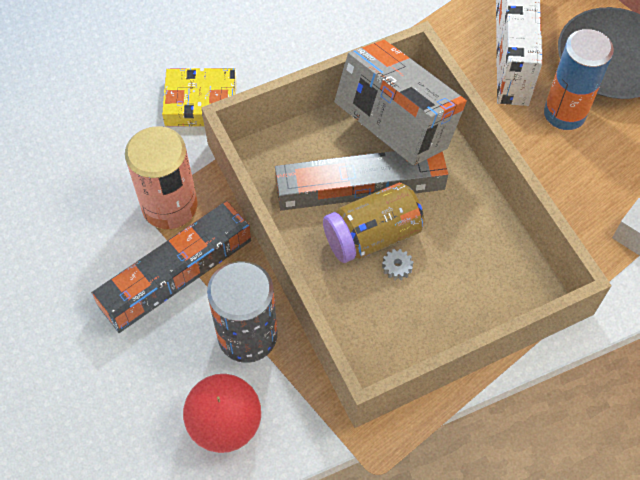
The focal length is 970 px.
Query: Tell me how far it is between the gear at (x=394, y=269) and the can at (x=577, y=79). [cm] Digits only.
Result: 30.4
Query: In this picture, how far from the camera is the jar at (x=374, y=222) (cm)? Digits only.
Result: 107.0
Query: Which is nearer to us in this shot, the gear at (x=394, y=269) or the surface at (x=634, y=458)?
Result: gear at (x=394, y=269)
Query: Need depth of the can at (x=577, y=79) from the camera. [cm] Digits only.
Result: 111.4
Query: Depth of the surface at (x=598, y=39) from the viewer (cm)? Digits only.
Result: 110.2
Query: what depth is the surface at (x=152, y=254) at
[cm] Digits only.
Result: 107.7
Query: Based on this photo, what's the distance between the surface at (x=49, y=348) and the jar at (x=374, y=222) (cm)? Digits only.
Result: 38.3
